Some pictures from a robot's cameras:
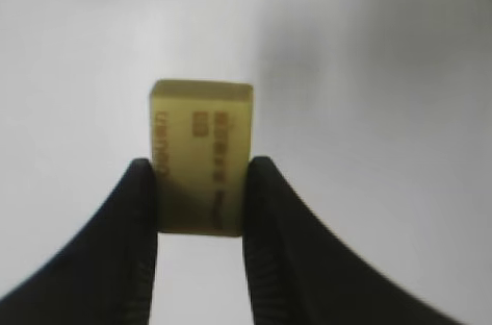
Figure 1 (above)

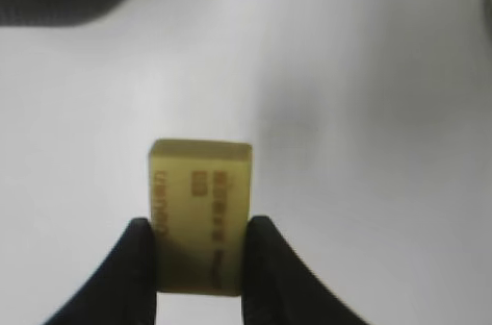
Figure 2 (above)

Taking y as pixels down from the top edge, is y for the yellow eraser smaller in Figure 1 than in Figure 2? Yes
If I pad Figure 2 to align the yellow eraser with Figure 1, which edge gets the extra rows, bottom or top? Bottom
